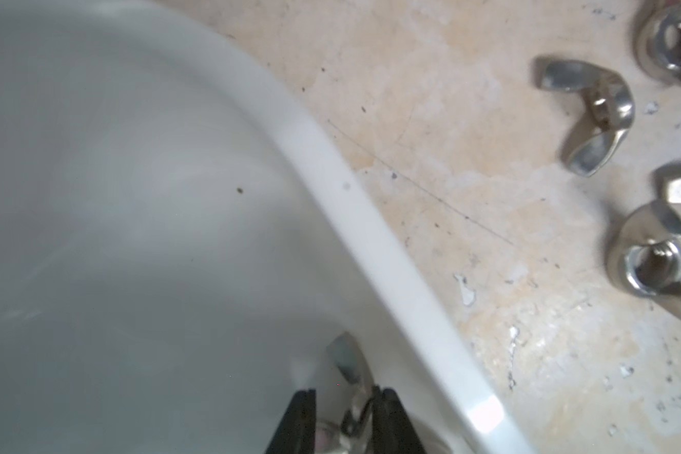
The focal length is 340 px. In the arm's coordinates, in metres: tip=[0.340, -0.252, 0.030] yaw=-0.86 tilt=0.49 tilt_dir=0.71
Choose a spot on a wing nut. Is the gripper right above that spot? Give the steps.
Wing nut: at (346, 362)
Spot straight below the gripper: (352, 389)
Error right in the picture ~ -0.003 m
Error up in the picture ~ 0.008 m
Picture right, in the arm's axes = (cos(yaw), sin(yaw)) = (cos(-0.86), sin(-0.86)) = (0.652, -0.758)
Picture up, in the arm's axes = (-sin(yaw), cos(yaw)) = (0.758, 0.652)
Move = error right * picture right + error up * picture up = -0.003 * (0.652, -0.758) + 0.008 * (0.758, 0.652) = (0.004, 0.007) m
New position = tip + move = (0.340, -0.252) + (0.004, 0.007) = (0.344, -0.245) m
Distance to move = sqrt(0.004**2 + 0.007**2) = 0.008 m
Lined up (within 0.02 m)? 0.008 < 0.02, so yes
